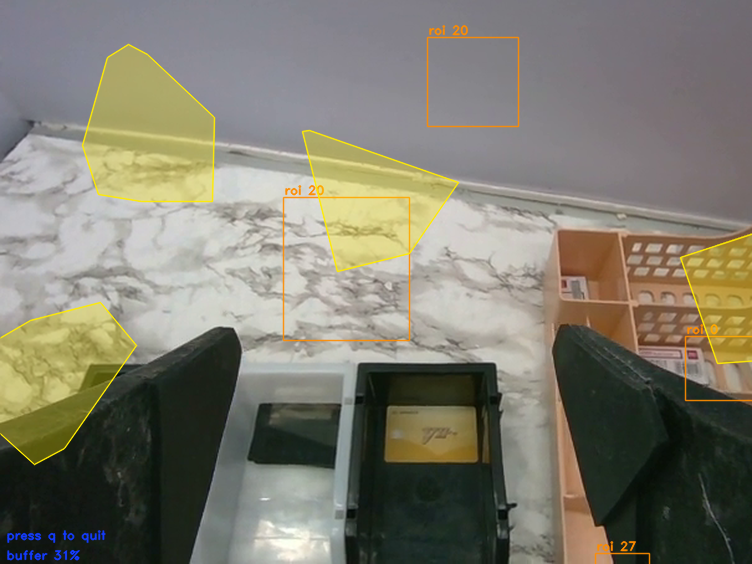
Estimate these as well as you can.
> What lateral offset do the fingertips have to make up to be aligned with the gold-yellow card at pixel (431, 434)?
Right 0.018 metres.
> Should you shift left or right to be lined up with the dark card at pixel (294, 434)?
Left.
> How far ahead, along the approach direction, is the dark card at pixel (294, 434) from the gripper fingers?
0.124 metres.
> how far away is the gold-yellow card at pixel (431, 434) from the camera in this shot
0.504 metres.
